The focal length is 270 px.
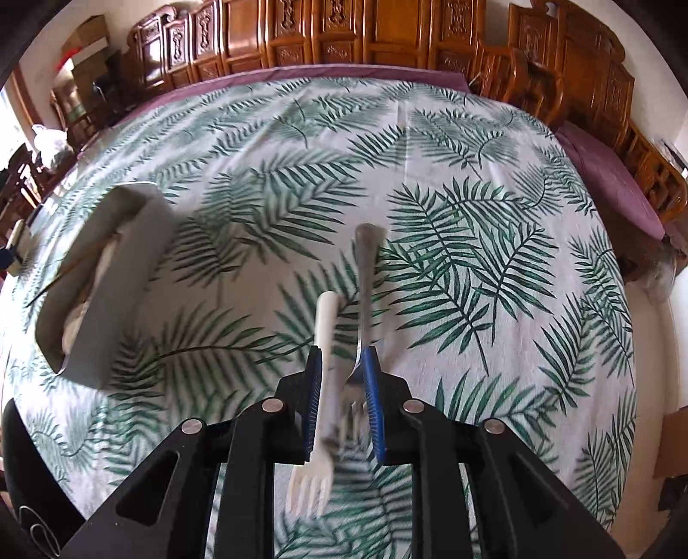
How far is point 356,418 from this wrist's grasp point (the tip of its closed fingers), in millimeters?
49

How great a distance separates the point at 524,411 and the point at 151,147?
0.65 meters

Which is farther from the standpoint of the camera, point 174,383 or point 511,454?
point 174,383

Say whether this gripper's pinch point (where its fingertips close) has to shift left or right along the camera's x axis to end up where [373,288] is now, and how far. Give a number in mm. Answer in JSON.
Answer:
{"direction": "right", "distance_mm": 21}

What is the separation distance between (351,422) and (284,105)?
452mm

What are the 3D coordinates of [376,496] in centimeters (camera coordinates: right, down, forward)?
(2.1, 12.7, 12.6)

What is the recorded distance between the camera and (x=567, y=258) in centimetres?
19.8

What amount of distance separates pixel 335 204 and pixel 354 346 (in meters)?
0.13

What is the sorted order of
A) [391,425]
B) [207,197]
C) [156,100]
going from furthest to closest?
1. [156,100]
2. [207,197]
3. [391,425]

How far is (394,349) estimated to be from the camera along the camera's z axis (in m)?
0.17

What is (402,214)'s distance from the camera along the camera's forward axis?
0.23 m

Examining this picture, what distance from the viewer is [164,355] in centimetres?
17.4

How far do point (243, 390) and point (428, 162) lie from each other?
0.941ft

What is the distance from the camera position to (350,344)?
17.4 cm

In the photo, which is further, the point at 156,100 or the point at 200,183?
the point at 156,100

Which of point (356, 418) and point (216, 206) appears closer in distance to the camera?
point (356, 418)

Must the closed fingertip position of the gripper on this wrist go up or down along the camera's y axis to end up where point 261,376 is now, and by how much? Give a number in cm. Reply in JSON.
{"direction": "down", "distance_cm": 2.2}

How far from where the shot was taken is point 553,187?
24.9 cm

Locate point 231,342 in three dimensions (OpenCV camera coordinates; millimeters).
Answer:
(-80, 38, 178)

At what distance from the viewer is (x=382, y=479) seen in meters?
0.13

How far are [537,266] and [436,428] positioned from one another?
207 mm

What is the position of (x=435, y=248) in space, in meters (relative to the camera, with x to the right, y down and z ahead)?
(0.076, -0.034, 0.207)

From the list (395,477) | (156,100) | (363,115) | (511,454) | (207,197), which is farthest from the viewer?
(156,100)

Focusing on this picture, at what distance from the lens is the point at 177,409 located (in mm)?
154

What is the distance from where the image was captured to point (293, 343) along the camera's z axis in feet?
0.58

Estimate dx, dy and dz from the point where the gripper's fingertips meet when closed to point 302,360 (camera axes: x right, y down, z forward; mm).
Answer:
(-27, 10, 41)

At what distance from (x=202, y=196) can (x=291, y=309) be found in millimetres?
182
